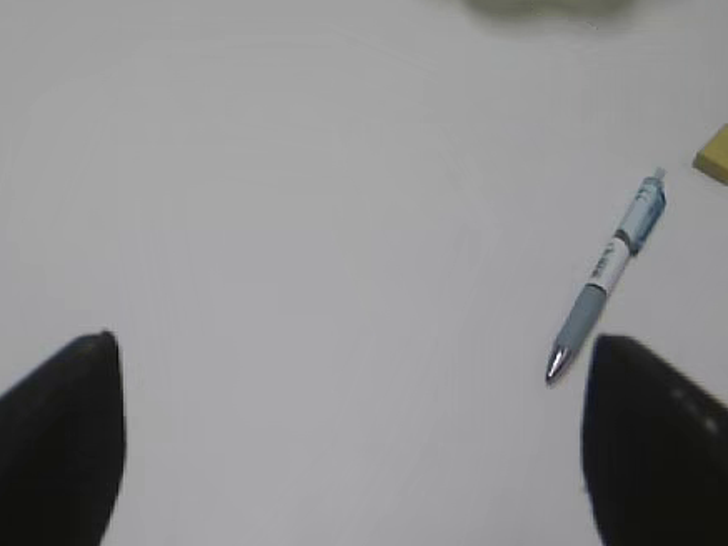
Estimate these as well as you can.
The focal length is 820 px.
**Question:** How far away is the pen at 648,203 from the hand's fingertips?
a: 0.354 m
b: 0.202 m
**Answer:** a

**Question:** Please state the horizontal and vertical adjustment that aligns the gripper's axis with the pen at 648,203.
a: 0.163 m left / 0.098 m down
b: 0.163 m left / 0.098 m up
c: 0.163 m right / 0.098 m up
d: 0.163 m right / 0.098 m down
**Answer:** d

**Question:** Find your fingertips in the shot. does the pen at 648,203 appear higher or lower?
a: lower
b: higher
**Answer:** b

